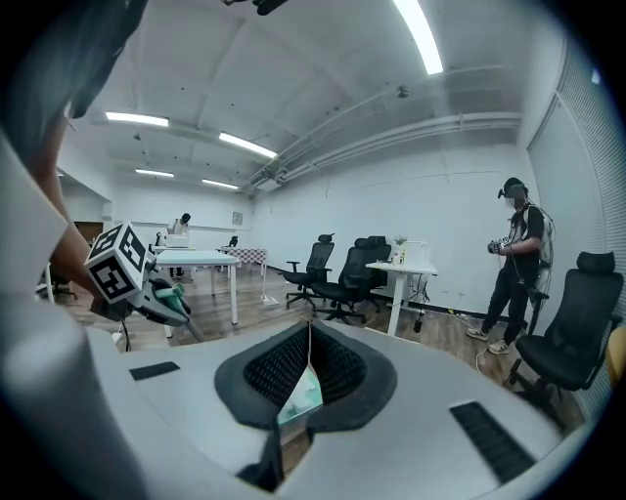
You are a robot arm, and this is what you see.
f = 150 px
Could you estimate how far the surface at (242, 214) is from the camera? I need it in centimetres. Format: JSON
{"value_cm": 541.3}
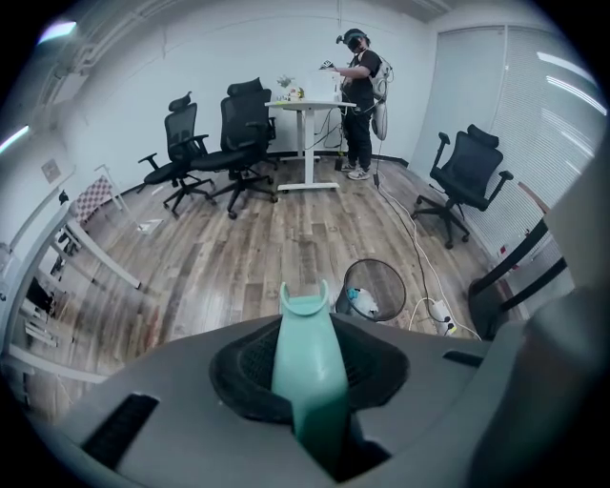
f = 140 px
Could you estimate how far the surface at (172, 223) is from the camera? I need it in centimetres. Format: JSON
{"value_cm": 107.6}
